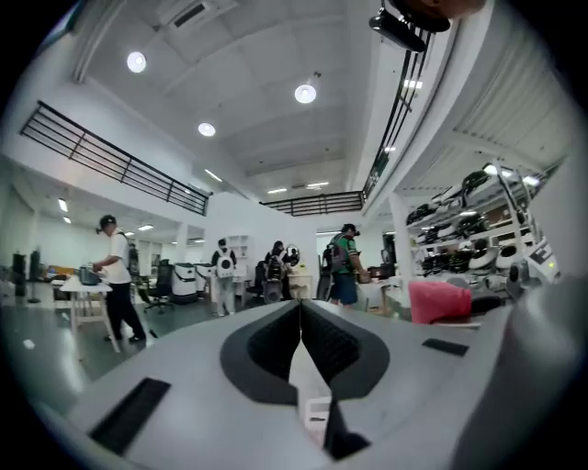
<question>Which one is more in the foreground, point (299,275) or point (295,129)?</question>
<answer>It looks like point (299,275) is nearer.</answer>
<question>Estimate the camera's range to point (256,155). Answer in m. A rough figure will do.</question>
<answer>Estimated at 5.2 m.</answer>
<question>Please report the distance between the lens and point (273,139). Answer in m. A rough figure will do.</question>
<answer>Close to 4.5 m.</answer>
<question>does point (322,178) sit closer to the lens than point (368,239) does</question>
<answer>No.</answer>
